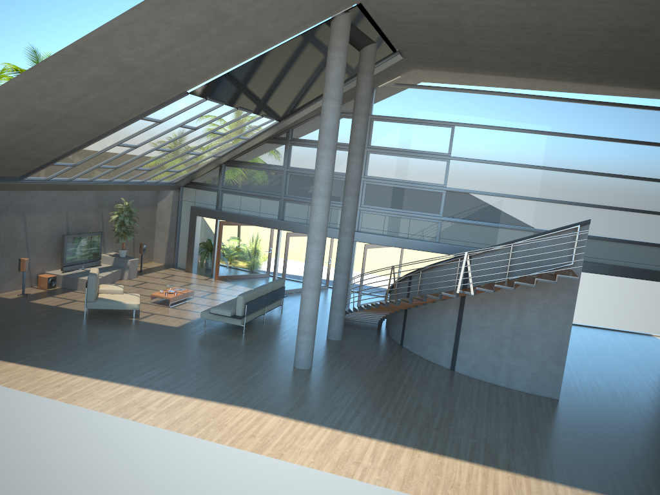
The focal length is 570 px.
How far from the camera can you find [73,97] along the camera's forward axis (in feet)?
32.7

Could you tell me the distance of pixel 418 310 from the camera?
13.3 meters

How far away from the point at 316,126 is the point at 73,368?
33.7ft

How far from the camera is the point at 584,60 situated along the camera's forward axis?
13039mm

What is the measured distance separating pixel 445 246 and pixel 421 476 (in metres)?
9.50

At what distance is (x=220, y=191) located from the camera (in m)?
19.1

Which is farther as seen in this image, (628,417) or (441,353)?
(441,353)

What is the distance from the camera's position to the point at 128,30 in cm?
842

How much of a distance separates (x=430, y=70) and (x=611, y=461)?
36.7 ft

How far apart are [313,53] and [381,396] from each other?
7109mm

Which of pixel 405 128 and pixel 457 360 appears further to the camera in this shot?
pixel 405 128

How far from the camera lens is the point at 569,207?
53.3 ft

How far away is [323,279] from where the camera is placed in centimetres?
1934

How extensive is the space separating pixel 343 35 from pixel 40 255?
10357 mm

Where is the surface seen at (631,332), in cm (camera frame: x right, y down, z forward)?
(957, 269, 1816)

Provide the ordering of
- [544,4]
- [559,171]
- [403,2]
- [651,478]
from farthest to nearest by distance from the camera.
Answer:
[559,171] > [403,2] > [544,4] > [651,478]

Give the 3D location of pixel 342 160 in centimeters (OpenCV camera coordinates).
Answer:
(38, -264, 1738)

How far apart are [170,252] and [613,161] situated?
1454 cm

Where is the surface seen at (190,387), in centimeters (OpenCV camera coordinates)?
(-244, 244, 999)

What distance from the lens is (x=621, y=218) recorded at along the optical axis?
16121 mm

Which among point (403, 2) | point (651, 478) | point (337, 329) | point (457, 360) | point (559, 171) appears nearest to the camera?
point (651, 478)

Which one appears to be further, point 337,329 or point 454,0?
point 337,329

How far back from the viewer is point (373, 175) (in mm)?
17128
